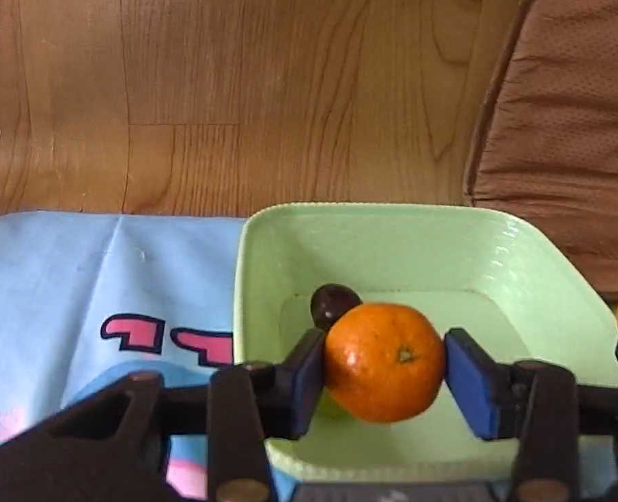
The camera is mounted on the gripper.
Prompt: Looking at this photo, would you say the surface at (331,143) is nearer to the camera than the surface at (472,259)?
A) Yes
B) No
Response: B)

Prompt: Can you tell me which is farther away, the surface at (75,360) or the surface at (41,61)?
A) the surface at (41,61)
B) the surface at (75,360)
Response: A)

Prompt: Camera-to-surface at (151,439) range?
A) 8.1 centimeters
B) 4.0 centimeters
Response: A)

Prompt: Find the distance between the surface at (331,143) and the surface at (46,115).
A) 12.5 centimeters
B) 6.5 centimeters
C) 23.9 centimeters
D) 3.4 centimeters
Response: C)

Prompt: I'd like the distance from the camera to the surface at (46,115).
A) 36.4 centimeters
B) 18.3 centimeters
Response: A)

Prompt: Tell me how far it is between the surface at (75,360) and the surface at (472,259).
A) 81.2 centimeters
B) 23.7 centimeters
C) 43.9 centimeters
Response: B)

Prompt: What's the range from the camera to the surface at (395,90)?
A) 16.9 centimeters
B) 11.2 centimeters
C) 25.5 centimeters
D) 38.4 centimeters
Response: D)

